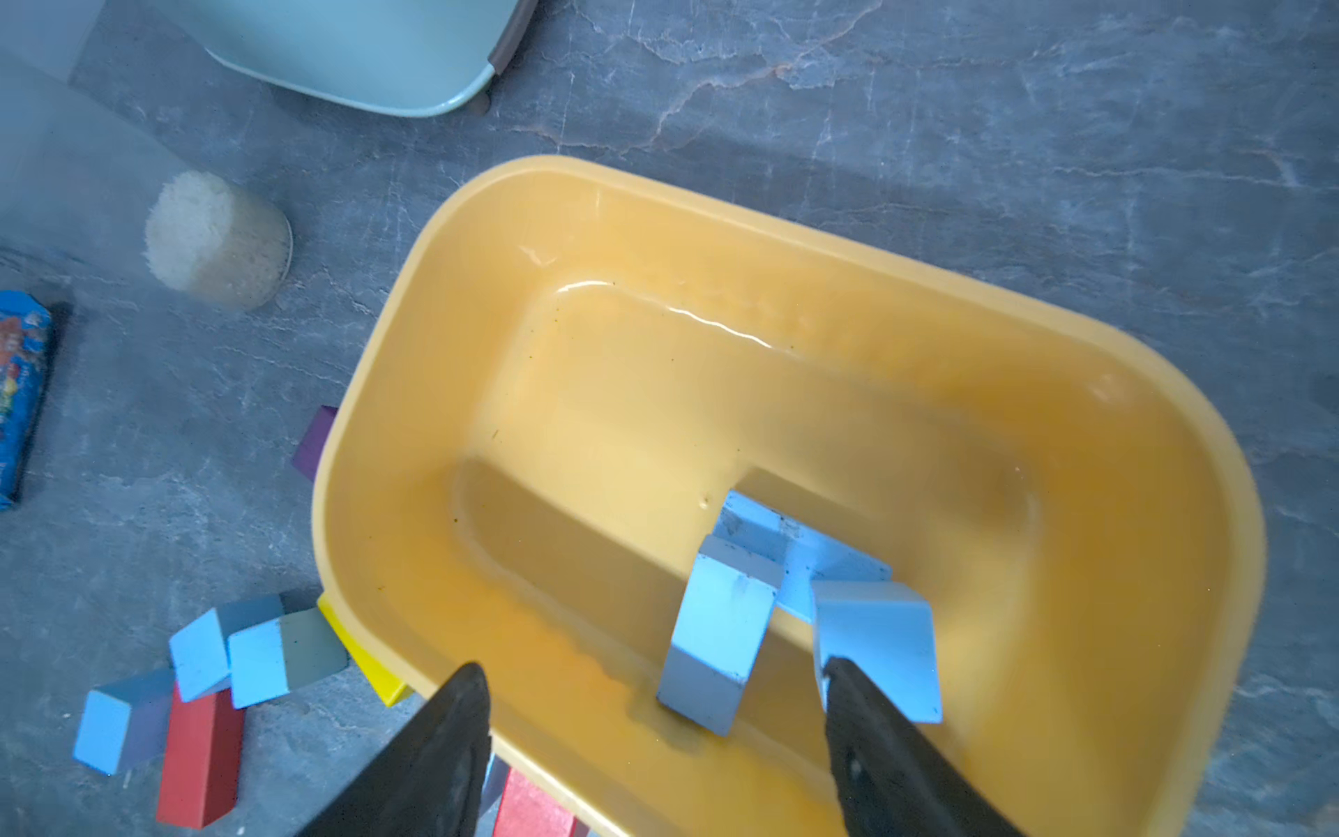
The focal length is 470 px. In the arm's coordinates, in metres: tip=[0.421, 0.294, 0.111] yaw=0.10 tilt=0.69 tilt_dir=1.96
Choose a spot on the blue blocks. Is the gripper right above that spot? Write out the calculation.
Blue blocks: pixel (713, 637)
Where the gripper would land: (702, 615)
Gap right in the image ≈ 0.003 m
Gap up in the image ≈ -0.007 m
Image right, in the arm's axes = (cos(yaw), sin(yaw)) = (cos(0.10), sin(0.10)) = (0.995, 0.100)
Image up, in the arm's axes = (-sin(yaw), cos(yaw)) = (-0.100, 0.995)
Move = gap right × image right + gap up × image up = 0.003 × (0.995, 0.100) + (-0.007) × (-0.100, 0.995) = (0.004, -0.007) m
New position = tip + move = (0.421, 0.294) + (0.004, -0.007) = (0.425, 0.287) m
Distance to move = √(0.004² + (-0.007)²) = 0.008 m
Lined up (within 0.02 m)? 0.008 < 0.02, so yes
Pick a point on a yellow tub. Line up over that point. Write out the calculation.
Yellow tub: pixel (580, 189)
Where the gripper would land: (702, 615)
Gap right in the image ≈ -0.036 m
Gap up in the image ≈ 0.132 m
Image right, in the arm's axes = (cos(yaw), sin(yaw)) = (cos(0.10), sin(0.10)) = (0.995, 0.100)
Image up, in the arm's axes = (-sin(yaw), cos(yaw)) = (-0.100, 0.995)
Move = gap right × image right + gap up × image up = -0.036 × (0.995, 0.100) + 0.132 × (-0.100, 0.995) = (-0.049, 0.128) m
New position = tip + move = (0.421, 0.294) + (-0.049, 0.128) = (0.372, 0.422) m
Distance to move = √((-0.049)² + 0.128²) = 0.137 m
Already lined up (within 0.02 m)? 0.137 ≥ 0.02, so no
